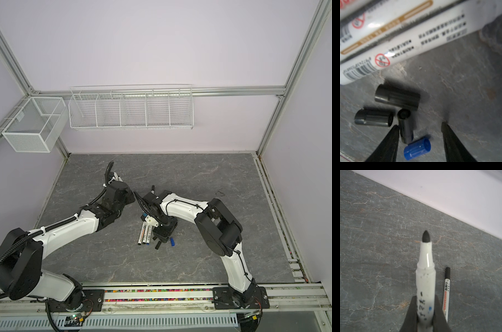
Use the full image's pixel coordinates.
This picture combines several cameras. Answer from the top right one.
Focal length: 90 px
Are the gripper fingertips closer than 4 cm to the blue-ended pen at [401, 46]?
no
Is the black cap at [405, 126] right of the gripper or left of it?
left
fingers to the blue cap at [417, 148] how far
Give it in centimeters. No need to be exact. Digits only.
2
